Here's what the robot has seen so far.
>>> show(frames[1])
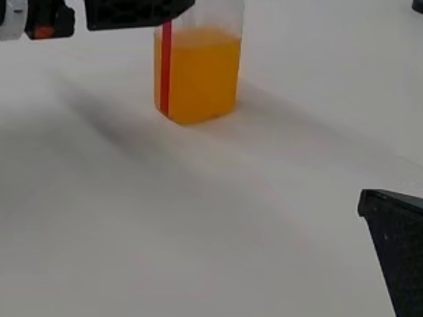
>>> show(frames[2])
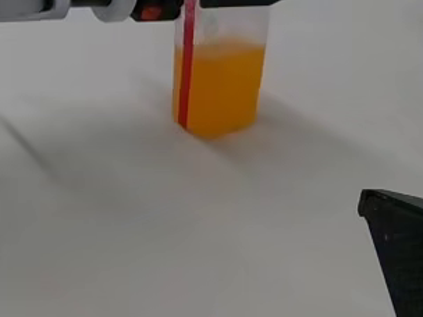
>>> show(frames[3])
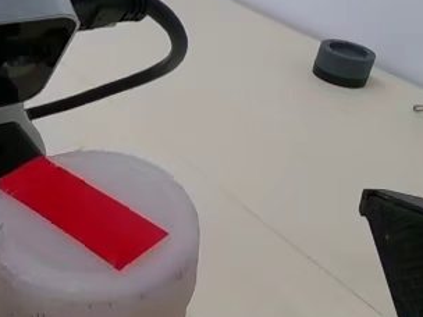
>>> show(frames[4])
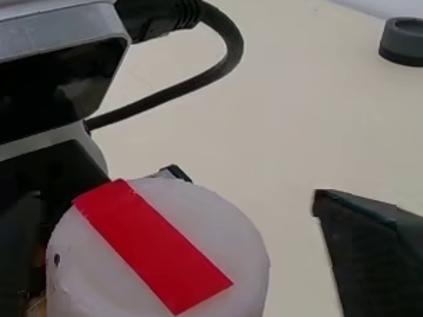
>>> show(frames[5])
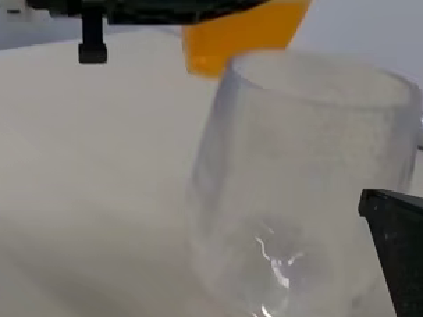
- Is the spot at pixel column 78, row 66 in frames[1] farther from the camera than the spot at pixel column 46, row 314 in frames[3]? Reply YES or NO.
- YES
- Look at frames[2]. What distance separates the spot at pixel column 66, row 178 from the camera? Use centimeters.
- 32.8 cm
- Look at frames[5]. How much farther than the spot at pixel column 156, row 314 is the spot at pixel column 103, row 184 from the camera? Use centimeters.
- 12.3 cm
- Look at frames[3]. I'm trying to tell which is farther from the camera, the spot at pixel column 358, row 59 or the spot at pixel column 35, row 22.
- The spot at pixel column 358, row 59
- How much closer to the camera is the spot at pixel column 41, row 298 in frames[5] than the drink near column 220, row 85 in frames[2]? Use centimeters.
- 5.5 cm
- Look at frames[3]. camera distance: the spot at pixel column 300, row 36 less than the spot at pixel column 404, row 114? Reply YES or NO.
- NO
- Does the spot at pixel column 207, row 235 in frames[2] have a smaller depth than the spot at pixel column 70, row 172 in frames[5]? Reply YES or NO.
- YES
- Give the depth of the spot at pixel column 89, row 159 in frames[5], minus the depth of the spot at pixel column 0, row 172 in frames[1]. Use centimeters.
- 14.7 cm
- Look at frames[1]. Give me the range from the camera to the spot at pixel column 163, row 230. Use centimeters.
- 29.6 cm
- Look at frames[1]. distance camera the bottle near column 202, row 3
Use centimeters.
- 34.9 cm
